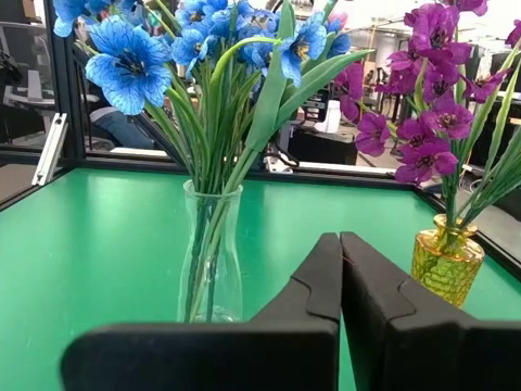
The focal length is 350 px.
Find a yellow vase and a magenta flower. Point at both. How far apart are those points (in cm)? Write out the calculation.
Yellow vase: pixel (448, 254), depth ≈ 36.8 cm
Magenta flower: pixel (373, 135), depth ≈ 24.9 cm
Difference across the image ≈ 14.9 cm
Depth difference = 36.8 − 24.9 = 11.9 cm
Total distance = √(difference across the image² + depth difference²) = √(14.9² + 11.9²) = 19.1 cm
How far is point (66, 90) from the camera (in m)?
0.650
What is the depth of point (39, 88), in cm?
320.5
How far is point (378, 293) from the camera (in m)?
0.067
